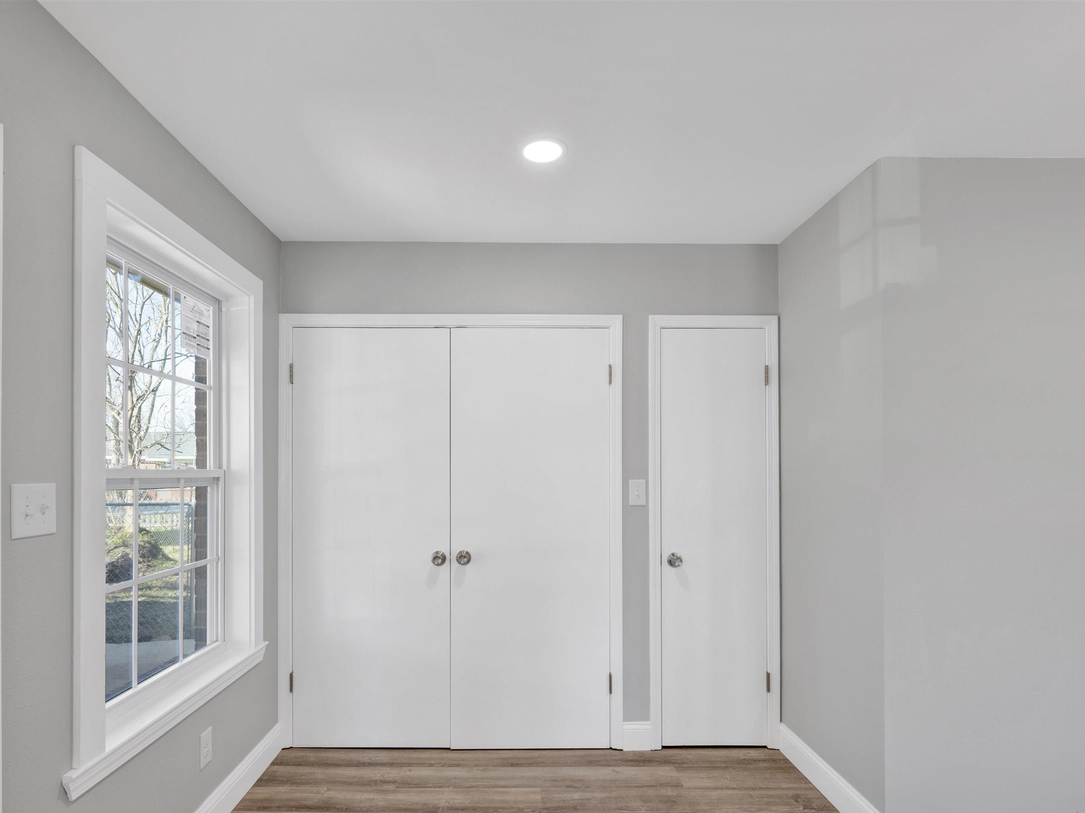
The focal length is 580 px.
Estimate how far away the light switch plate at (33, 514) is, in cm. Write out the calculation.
Endpoints: (33, 483), (33, 536)
True size ≈ 12.5 cm
Size in the image = 536 - 483 = 53 px
Distance from the camera = focal length · true size / size in the image = 580 · 12.5 / 53 = 136.8 cm
